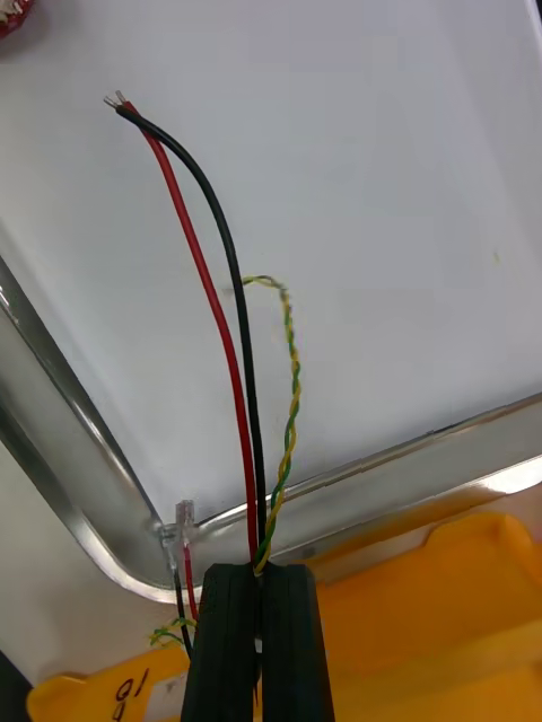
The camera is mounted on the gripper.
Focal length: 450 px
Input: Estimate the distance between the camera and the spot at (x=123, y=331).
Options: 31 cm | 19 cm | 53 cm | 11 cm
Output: 19 cm
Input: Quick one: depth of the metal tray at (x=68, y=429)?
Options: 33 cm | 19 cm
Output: 19 cm
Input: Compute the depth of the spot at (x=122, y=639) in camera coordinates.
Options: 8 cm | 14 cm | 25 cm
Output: 25 cm
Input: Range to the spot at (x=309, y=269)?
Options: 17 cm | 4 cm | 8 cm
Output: 17 cm
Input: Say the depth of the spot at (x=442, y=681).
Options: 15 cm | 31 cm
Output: 15 cm
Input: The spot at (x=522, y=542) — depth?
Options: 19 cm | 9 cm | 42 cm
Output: 19 cm
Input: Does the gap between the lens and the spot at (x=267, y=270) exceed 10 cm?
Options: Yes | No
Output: Yes
